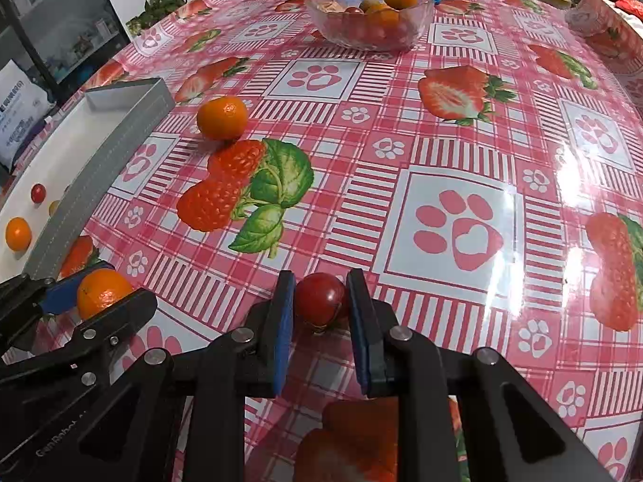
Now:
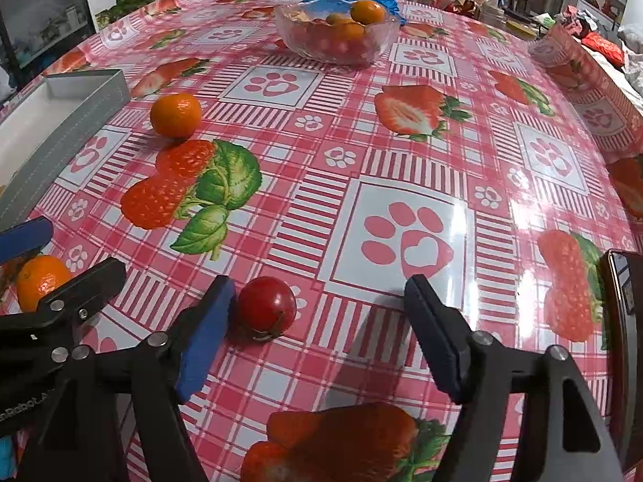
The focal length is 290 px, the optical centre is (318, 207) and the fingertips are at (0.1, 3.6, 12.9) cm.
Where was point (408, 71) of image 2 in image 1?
[448, 52]
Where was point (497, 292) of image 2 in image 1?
[545, 279]
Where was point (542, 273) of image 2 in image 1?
[590, 259]
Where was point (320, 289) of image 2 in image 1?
[375, 281]
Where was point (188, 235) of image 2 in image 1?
[245, 235]
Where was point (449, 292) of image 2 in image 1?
[499, 280]
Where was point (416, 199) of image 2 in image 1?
[466, 186]
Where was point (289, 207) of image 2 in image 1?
[342, 202]
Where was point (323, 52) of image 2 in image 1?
[361, 40]
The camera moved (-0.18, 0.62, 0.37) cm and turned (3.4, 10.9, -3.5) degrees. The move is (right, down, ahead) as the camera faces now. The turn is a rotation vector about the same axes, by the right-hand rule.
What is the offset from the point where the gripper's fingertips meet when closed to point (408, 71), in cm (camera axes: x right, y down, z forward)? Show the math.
Match in image 1: (448, 52)
Lens distortion: too large to triangulate
Estimated depth: about 25.6 cm
Right of the camera: about 8.9 cm
Down from the camera: about -13.5 cm
From the fingertips = (right, down, depth) - fingertips = (8.9, -13.5, 25.6) - (0.1, 3.6, 12.9) = (8.8, -17.1, 12.7) cm
Between the fingers? no
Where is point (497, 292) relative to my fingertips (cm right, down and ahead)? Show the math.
Match in image 1: (545, 279)
Lens distortion: too large to triangulate
Estimated depth: about 12.2 cm
Right of the camera: about 9.0 cm
Down from the camera: about 4.3 cm
From the fingertips = (right, down, depth) - fingertips = (9.0, 4.3, 12.2) - (0.1, 3.6, 12.9) = (8.9, 0.7, -0.7) cm
Between the fingers? no
